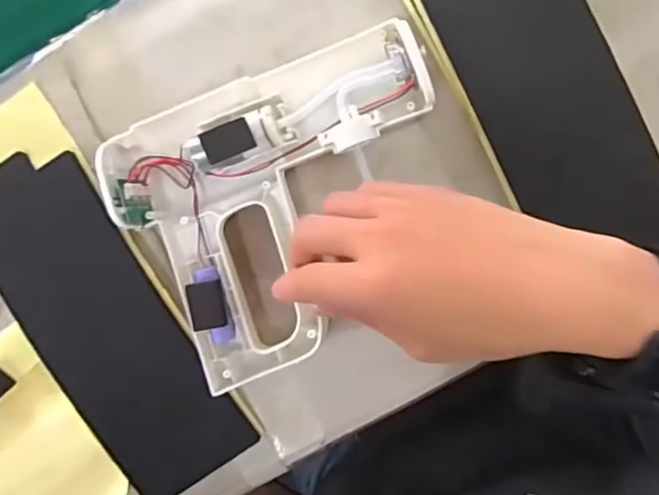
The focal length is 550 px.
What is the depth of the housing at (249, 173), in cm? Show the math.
Edge pixels: (112, 218), (432, 81)
Real size ~ 22.6 cm
Apparent size = sqrt((432 - 112)**2 + (218 - 81)**2) = 348 px
Distance from the camera = focal length * real size / apparent size = 550 * 22.6 / 348 = 35.7 cm
